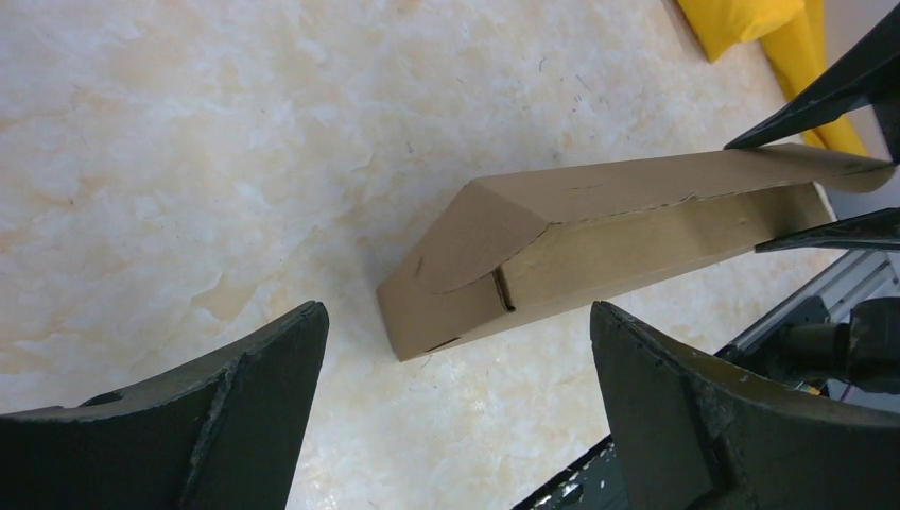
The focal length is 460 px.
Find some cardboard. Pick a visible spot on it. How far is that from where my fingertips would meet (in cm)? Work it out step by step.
Where the fingertips would meet: pixel (457, 314), depth ≈ 14.9 cm
Cardboard: pixel (498, 259), depth ≈ 17.2 cm
Forward = object depth − fingertip depth = 17.2 − 14.9 = 2.3 cm
Right of the fingertips ≈ 1.5 cm
Down from the fingertips ≈ -1.8 cm
Total distance = √(forward² + right² + down²) = √(2.3² + 1.5² + (-1.8)²) = 3.3 cm
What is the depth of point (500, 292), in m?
0.192
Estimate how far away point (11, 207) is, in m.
0.275
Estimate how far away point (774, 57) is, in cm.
65.6
